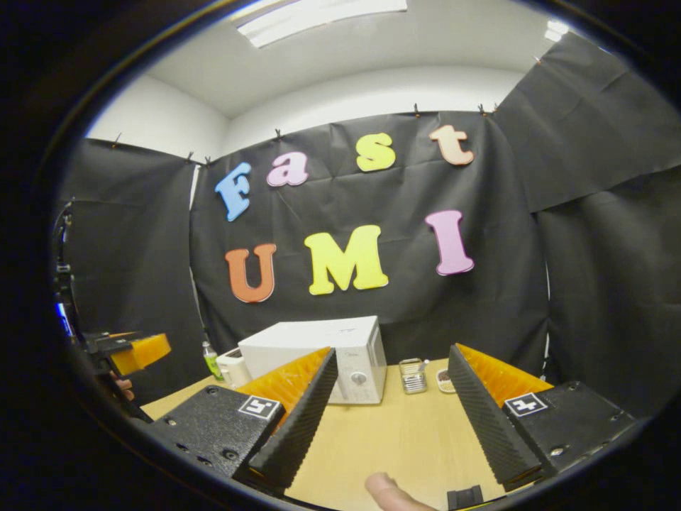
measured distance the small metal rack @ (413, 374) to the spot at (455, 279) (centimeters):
49.2
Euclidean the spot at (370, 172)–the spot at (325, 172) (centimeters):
22.2
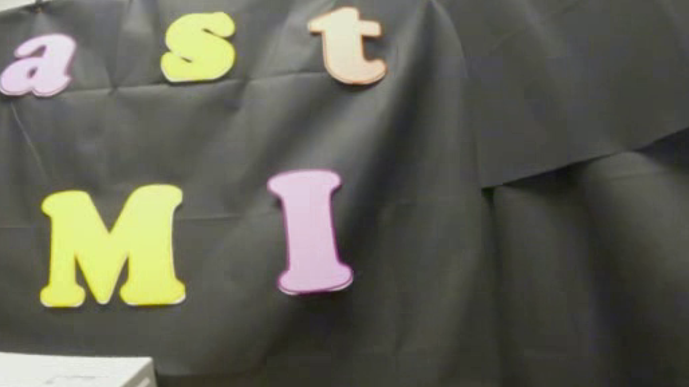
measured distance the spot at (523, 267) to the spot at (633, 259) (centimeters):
30.5
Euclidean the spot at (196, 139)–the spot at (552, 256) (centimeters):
84.7
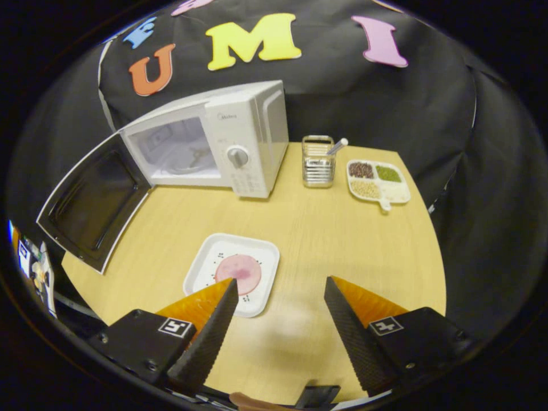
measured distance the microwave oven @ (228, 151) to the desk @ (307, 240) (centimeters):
23.2
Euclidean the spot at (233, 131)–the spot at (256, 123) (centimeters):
4.1
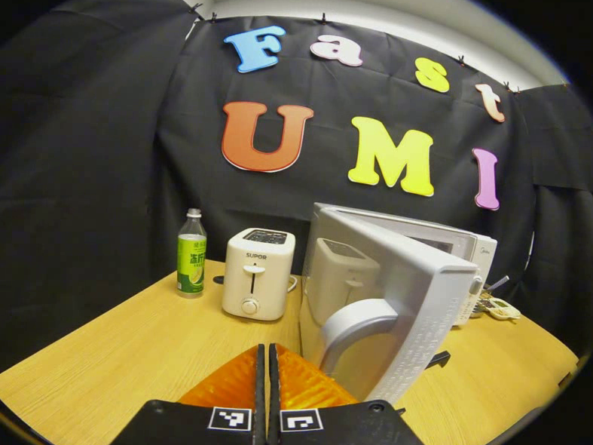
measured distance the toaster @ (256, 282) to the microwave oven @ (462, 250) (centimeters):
39.7
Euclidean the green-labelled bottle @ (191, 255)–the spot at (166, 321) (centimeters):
14.4
